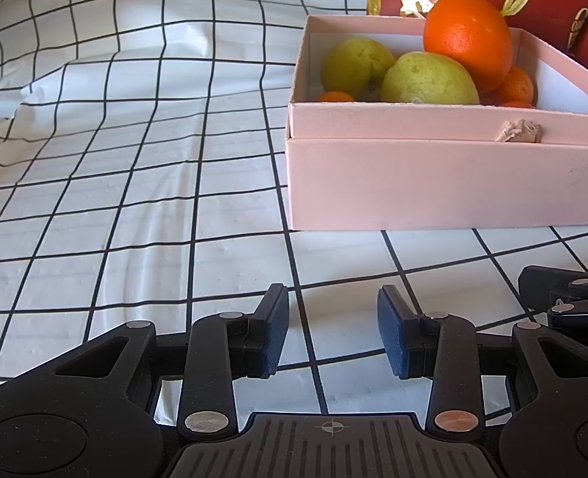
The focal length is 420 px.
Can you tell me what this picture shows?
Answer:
A black gripper is over a white cloth with a dark grid pattern, facing a pink box that holds orange and yellow-green fruit.
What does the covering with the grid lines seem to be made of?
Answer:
Fabric, it seems.
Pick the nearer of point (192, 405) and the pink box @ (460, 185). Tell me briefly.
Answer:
Point (192, 405), it seems.
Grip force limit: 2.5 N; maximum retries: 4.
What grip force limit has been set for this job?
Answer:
The grip force limit is set to 2.5 N.
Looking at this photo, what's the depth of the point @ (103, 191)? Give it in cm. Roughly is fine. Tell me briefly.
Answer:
Around 25 cm.
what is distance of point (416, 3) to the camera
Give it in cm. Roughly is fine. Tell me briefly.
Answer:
That's 33 cm.
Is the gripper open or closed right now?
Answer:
It's open.
